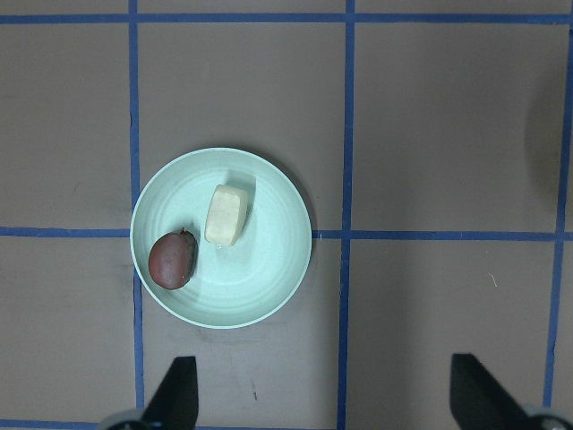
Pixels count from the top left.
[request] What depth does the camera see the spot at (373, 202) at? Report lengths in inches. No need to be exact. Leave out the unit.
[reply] 19
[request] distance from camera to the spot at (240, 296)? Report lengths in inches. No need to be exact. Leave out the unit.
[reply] 19
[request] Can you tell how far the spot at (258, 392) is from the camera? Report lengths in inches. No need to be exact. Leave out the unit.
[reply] 19
